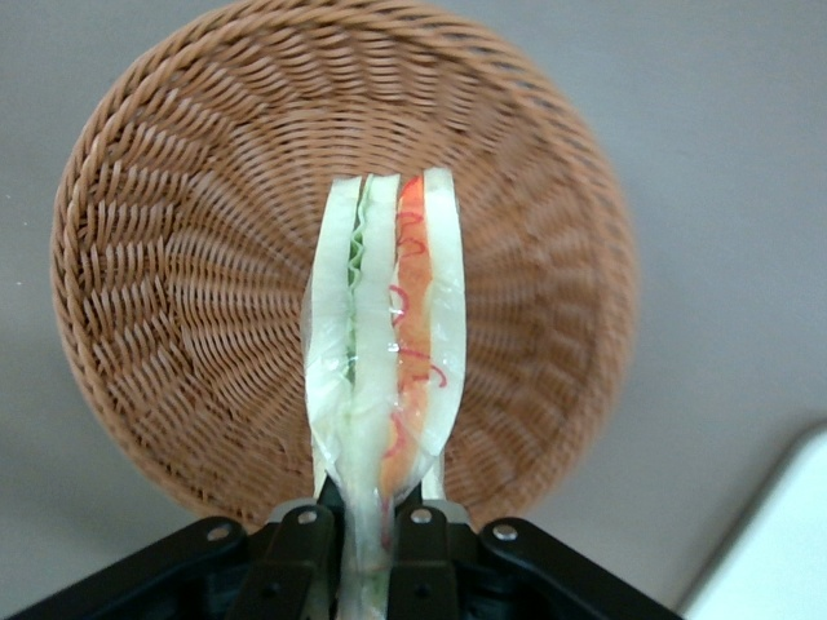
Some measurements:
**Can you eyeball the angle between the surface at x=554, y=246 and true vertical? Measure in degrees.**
30

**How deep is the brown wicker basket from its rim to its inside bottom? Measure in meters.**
0.048

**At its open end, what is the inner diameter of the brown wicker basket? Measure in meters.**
0.265

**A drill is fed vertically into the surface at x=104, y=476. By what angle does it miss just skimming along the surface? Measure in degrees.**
90

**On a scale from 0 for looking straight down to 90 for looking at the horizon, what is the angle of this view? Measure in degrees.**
14

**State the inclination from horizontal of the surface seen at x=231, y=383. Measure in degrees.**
5

